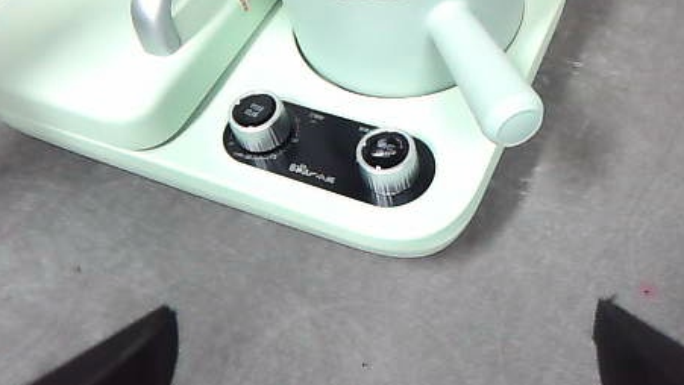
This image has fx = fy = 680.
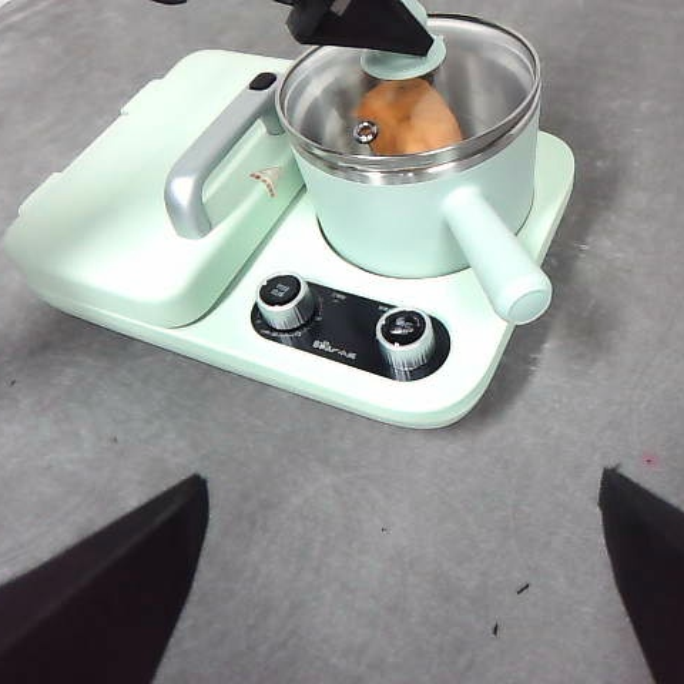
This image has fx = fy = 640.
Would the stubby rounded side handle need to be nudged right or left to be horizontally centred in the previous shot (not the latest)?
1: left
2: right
1
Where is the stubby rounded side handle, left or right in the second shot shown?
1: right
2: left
1
